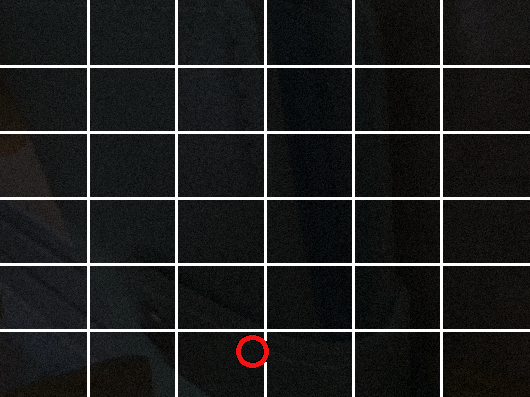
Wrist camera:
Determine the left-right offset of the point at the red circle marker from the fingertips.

Left by 0.005 m.

